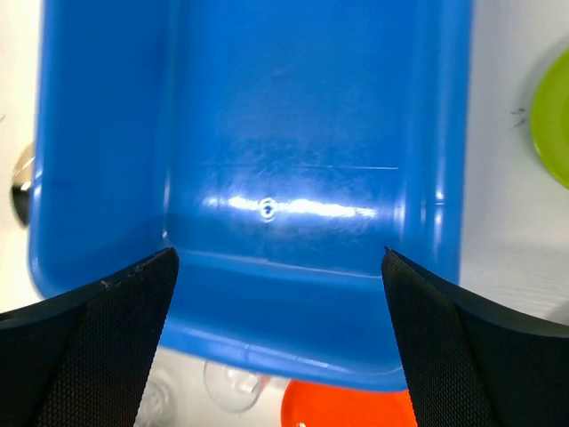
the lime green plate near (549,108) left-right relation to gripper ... Right
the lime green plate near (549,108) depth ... 28.9 cm
